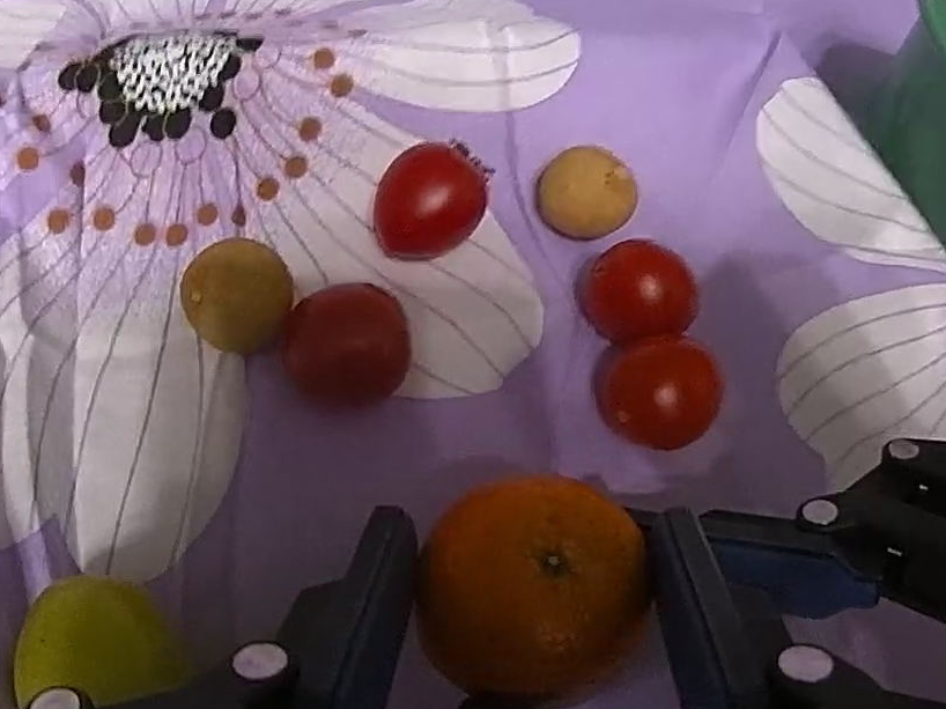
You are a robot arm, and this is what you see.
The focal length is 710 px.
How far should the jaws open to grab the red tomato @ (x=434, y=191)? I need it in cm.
About 2.8 centimeters.
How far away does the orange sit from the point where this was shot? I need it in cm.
About 10.5 centimeters.
